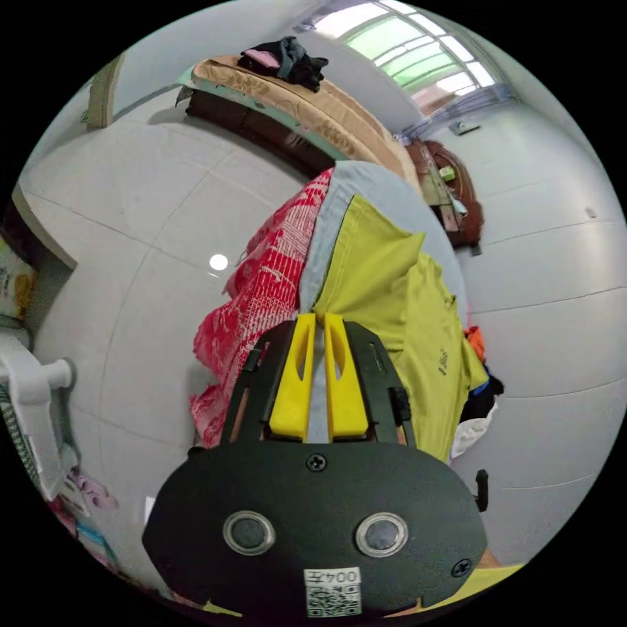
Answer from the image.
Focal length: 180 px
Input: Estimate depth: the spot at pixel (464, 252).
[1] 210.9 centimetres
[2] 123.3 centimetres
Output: 2
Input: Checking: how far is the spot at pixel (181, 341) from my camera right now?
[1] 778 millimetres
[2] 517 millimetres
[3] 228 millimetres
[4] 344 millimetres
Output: 1
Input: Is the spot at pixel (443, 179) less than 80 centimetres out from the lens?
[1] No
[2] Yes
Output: 1
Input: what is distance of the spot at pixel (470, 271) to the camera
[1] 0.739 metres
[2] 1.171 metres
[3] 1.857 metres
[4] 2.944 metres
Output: 2
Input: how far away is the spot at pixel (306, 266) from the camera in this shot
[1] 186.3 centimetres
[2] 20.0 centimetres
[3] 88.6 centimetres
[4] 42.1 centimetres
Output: 2
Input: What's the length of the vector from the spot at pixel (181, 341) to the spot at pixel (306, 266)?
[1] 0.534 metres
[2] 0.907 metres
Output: 2
